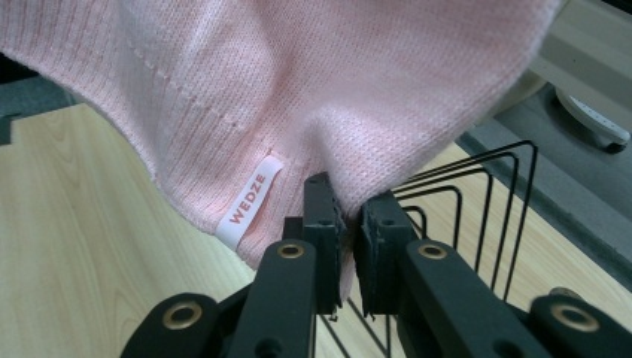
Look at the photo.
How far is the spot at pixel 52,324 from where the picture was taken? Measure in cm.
Approximately 27.8 centimeters.

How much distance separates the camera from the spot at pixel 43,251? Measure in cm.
31.4 centimeters.

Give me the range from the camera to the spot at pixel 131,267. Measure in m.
The camera is 0.316 meters from the spot at pixel 131,267.

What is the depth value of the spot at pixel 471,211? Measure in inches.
Estimated at 16.4 inches.

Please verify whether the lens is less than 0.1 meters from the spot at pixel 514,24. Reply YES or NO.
YES

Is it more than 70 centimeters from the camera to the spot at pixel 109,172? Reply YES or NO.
NO

